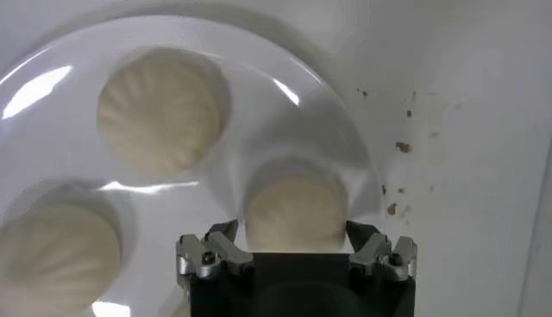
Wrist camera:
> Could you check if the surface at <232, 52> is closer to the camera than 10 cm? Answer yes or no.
No.
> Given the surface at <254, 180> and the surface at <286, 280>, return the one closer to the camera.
The surface at <286, 280> is the nearer one.
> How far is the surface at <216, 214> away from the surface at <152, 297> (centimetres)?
Straight line: 8.6 cm.
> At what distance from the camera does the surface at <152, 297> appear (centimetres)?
Somewhere near 23.5 cm.
